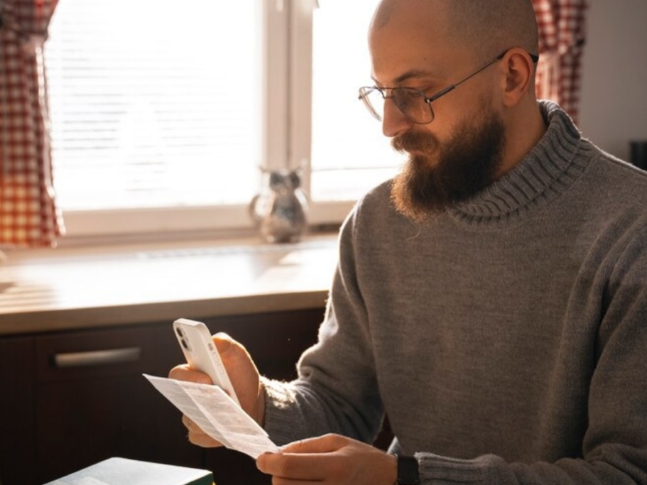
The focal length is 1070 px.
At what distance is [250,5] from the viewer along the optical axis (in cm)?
292

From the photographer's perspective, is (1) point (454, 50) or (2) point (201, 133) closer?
(1) point (454, 50)

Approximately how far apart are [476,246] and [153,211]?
1.43 meters

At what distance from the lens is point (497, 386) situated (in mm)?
1556

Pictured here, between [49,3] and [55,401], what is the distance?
3.29 feet

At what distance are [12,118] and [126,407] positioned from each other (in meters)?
0.80

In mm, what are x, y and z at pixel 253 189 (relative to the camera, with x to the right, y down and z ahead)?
(-194, -146, 2975)

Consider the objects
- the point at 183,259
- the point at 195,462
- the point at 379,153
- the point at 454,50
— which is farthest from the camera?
the point at 379,153

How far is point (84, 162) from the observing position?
9.02 ft

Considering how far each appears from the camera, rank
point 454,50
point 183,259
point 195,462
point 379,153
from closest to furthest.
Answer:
point 454,50 < point 195,462 < point 183,259 < point 379,153

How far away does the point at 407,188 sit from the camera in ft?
5.20

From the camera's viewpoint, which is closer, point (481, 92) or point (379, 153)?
point (481, 92)

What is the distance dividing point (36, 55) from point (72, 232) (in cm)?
48

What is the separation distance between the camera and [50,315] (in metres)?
1.99

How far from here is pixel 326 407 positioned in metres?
1.64

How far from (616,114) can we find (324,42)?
972 millimetres

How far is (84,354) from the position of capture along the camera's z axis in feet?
6.71

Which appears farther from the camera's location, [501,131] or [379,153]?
[379,153]

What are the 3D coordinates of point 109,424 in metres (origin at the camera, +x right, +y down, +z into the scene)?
(-0.42, 0.36, 2.10)

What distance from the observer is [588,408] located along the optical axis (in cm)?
142

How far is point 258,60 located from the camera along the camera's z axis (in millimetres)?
2930

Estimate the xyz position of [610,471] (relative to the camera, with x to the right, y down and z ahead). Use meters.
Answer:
(0.34, 0.27, 1.28)

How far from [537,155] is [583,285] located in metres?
0.20
